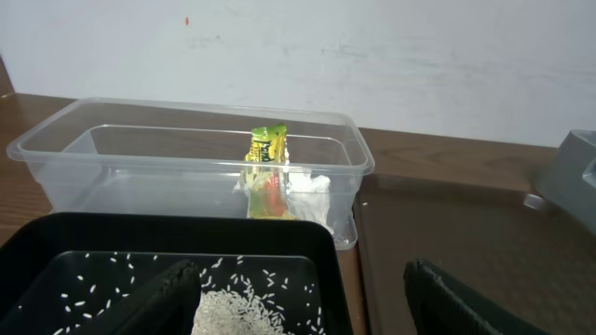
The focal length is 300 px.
| remaining end effector advance to the black tray at column 286, row 247 | 16.5 cm |
| fingertip approach offset of the brown tray at column 512, row 246 | 20.7 cm |
| required lateral move for the brown tray at column 512, row 246 | right |
| the black tray at column 286, row 247 left-right offset relative to the gripper | left by 1.4 cm |
